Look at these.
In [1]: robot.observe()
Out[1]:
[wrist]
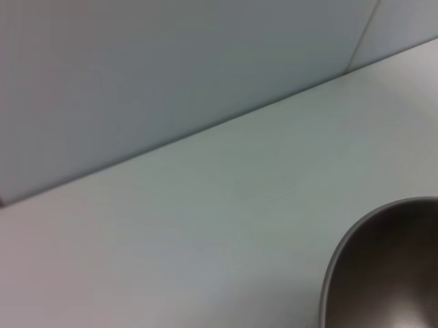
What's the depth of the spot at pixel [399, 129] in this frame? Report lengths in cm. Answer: About 43.9 cm
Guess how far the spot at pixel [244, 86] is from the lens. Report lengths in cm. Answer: About 39.8 cm
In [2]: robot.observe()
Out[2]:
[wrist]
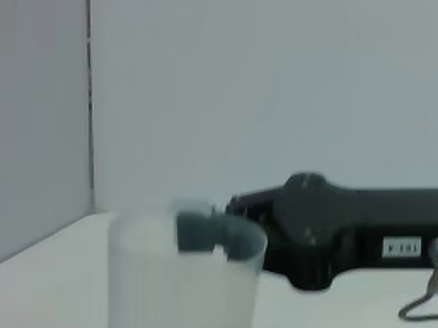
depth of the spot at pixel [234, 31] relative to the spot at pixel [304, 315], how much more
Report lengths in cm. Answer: About 16.8 cm
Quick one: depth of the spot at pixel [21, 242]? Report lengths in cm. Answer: About 81.5 cm
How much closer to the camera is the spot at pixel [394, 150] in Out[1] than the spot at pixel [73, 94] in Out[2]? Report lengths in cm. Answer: 45.8 cm
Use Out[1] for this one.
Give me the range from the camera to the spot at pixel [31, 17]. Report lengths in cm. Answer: About 23.4 cm
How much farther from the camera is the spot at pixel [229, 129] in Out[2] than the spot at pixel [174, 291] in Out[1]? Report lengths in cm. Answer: 59.3 cm
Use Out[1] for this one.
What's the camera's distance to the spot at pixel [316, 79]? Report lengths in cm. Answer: About 47.1 cm
